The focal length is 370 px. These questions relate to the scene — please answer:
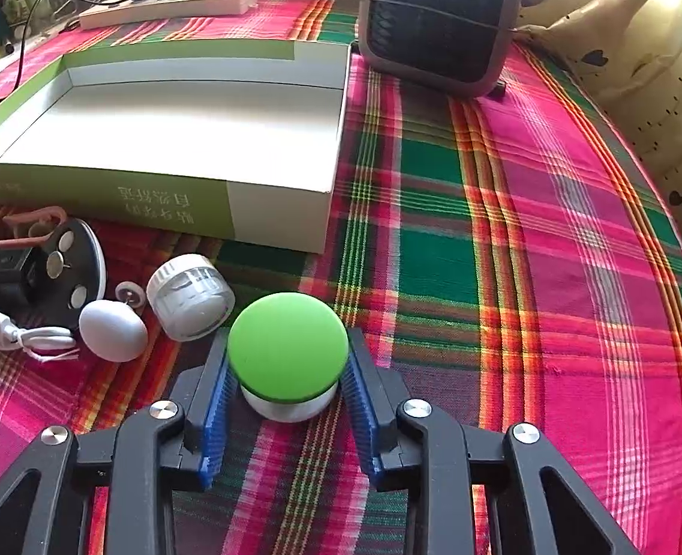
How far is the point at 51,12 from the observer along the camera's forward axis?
353 mm

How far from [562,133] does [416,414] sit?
285 mm

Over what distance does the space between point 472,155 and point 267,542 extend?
22.0 cm

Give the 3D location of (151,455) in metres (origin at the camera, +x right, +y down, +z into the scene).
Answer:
(-0.036, 0.037, 0.060)

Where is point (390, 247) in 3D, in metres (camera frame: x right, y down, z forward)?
(0.022, -0.013, 0.161)

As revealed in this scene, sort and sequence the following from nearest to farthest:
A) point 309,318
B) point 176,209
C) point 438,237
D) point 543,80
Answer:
1. point 309,318
2. point 176,209
3. point 438,237
4. point 543,80

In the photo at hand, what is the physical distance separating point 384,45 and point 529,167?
13.7 centimetres

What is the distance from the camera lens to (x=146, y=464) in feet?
0.189

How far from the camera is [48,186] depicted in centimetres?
12.8

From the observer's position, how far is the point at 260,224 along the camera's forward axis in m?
0.137

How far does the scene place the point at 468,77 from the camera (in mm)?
229

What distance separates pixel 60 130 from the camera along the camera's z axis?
7.38 inches

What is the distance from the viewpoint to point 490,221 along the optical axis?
177 mm

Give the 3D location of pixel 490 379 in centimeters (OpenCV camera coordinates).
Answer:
(5.9, 3.9, 13.1)

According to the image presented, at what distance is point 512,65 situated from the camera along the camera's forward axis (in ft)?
1.106

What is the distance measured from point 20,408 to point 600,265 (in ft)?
0.933

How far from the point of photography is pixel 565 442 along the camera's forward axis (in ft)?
0.384

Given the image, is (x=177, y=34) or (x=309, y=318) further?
(x=177, y=34)

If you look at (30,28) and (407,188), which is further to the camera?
(30,28)

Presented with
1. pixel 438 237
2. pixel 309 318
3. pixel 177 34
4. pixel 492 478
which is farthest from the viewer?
pixel 177 34

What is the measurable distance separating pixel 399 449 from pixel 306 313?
0.047 meters

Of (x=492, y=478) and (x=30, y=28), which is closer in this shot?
(x=492, y=478)

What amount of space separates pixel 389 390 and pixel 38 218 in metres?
0.165
